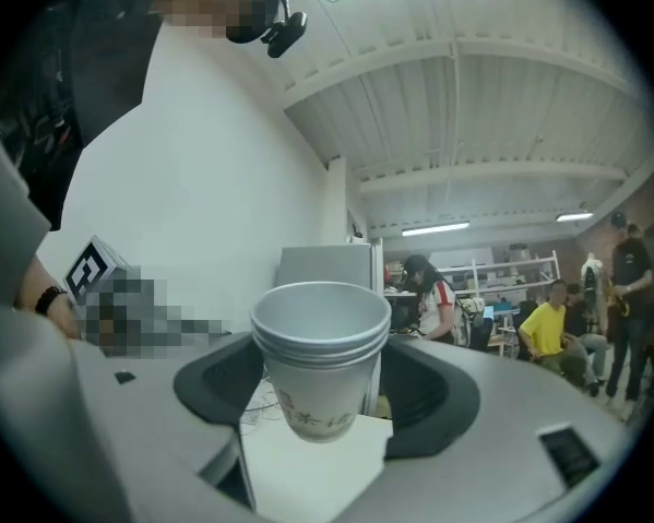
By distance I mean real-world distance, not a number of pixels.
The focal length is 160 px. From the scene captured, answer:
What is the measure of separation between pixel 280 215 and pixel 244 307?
641 millimetres

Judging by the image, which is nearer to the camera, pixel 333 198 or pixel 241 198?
pixel 241 198

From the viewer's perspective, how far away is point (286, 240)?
3.716ft

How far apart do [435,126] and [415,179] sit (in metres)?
0.74

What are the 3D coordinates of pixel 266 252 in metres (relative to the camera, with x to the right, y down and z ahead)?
(-0.367, -0.052, 0.967)

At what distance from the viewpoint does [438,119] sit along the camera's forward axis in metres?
1.16

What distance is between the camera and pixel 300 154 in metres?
1.34

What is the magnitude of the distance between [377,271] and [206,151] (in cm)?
101.1

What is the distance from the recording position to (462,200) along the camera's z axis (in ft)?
7.49

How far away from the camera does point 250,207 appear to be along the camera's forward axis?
0.86 metres

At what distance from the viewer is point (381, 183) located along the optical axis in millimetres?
2116

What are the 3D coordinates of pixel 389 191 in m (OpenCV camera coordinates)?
(0.890, -0.985, 2.153)

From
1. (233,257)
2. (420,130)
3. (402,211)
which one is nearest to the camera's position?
(233,257)

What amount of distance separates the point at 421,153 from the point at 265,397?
8.453ft

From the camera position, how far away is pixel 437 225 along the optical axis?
2.48 m

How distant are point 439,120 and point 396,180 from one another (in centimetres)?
93.6

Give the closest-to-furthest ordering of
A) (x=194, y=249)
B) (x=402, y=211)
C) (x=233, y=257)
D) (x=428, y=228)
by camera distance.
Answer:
(x=194, y=249) < (x=233, y=257) < (x=428, y=228) < (x=402, y=211)

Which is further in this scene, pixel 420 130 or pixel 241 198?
pixel 420 130

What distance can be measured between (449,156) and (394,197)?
1.06m

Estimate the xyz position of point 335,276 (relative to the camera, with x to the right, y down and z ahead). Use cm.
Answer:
(4.3, 7.4, 79.6)

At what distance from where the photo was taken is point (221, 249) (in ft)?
2.29

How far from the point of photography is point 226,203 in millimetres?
722
